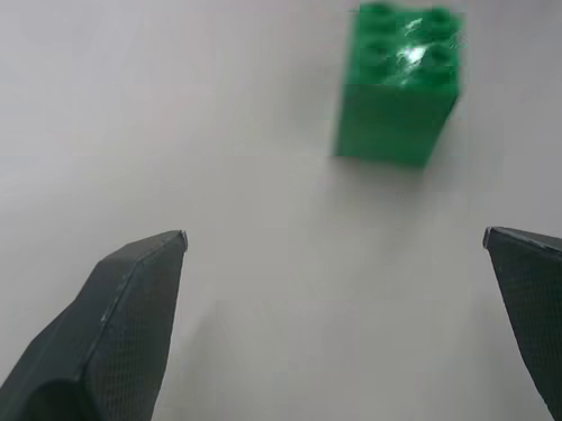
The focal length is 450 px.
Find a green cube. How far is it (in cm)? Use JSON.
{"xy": [397, 83], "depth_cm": 12.1}
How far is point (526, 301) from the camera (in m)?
0.086
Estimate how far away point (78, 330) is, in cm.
6.0
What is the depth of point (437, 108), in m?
0.124
